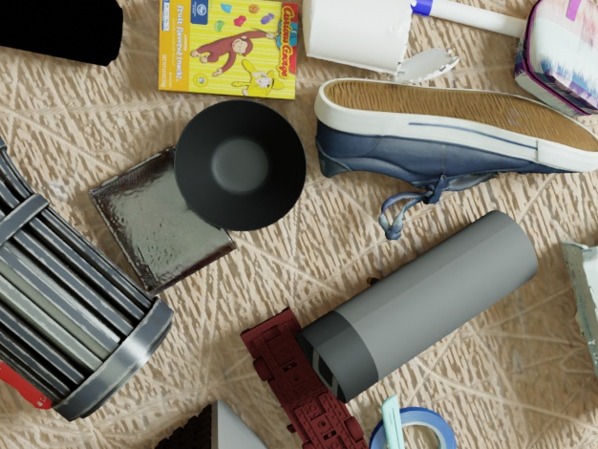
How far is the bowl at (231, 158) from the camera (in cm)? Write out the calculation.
Edges: (173, 164), (306, 164)
Actual size across the view ≈ 13.0 cm
Size in the image = 306 - 173 = 133 px
Focal length ≈ 880 px
Depth = focal length * actual size / size in the image = 880 * 13.0 / 133 = 86.0 cm
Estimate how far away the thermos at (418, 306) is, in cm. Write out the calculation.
Edges: (314, 371), (525, 233)
Actual size across the view ≈ 24.8 cm
Size in the image = sqrt((525 - 314)^2 + (371 - 233)^2) = 252 px
Depth = focal length * actual size / size in the image = 880 * 24.8 / 252 = 86.6 cm
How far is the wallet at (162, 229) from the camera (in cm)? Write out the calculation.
Edges: (130, 167), (193, 273)
Actual size across the view ≈ 12.1 cm
Size in the image = sqrt((193 - 130)^2 + (273 - 167)^2) = 123 px
Depth = focal length * actual size / size in the image = 880 * 12.1 / 123 = 86.6 cm
